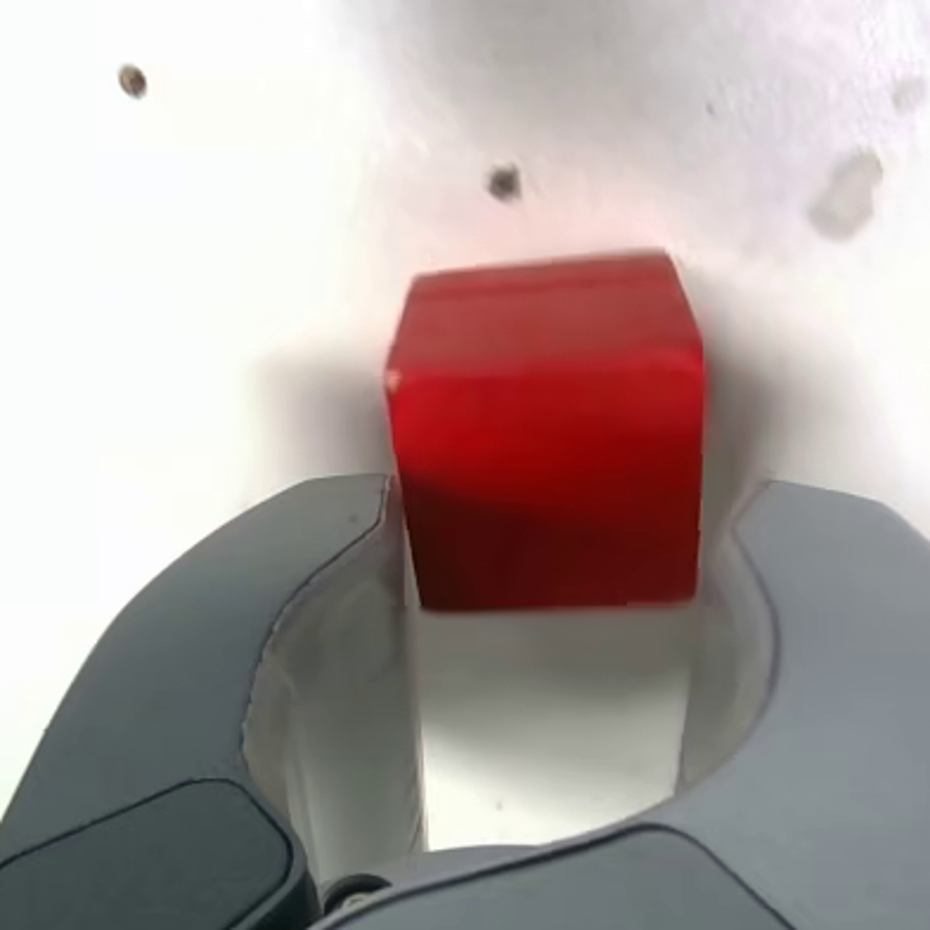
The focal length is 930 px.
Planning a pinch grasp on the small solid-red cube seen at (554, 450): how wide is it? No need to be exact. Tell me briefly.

I'd estimate 0.04 meters.

